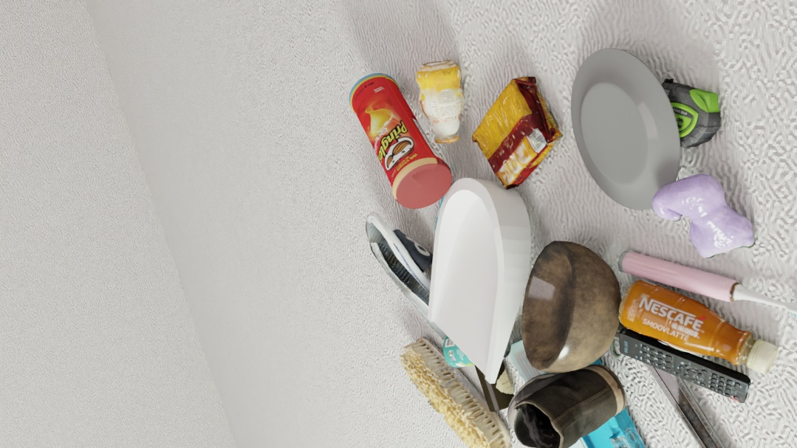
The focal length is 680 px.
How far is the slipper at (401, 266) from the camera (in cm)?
114.5
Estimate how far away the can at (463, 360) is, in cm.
103.9
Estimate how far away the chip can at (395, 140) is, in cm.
99.1
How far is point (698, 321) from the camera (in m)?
0.713
